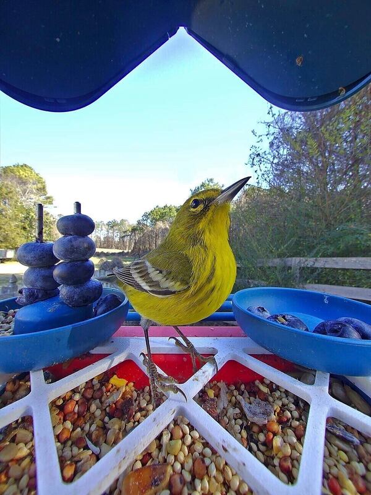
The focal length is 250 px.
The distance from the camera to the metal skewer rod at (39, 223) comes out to 10.5 centimetres.
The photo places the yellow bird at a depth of 10.2 centimetres.
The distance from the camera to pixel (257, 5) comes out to 10.5 centimetres.
